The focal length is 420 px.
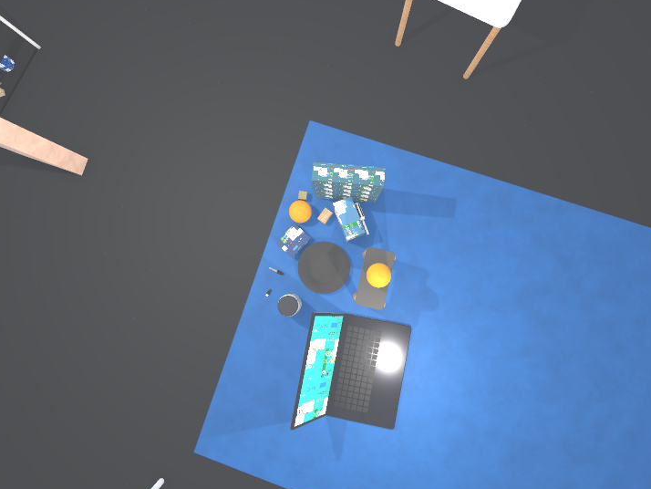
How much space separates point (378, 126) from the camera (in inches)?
82.87

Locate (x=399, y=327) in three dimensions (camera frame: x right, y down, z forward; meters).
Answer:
(0.242, 0.272, 1.362)

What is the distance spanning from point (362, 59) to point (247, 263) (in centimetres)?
118.4

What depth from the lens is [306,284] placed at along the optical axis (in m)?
1.380

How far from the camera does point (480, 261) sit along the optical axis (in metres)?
1.383

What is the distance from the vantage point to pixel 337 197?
137.4cm

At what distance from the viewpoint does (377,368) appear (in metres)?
1.355

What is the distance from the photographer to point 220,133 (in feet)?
6.977

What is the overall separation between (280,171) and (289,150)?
121 mm

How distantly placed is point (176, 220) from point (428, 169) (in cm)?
130.6

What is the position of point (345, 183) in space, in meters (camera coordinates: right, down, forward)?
(0.054, -0.169, 1.163)

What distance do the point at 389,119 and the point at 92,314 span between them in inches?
70.62

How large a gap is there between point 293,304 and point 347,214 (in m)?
0.330

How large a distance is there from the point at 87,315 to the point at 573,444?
2144mm

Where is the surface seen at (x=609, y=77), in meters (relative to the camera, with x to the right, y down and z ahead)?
(1.389, -0.818, 2.089)

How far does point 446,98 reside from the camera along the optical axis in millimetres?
2106

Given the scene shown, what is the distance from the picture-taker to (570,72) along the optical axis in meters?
2.097

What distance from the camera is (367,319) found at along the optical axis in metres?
1.367
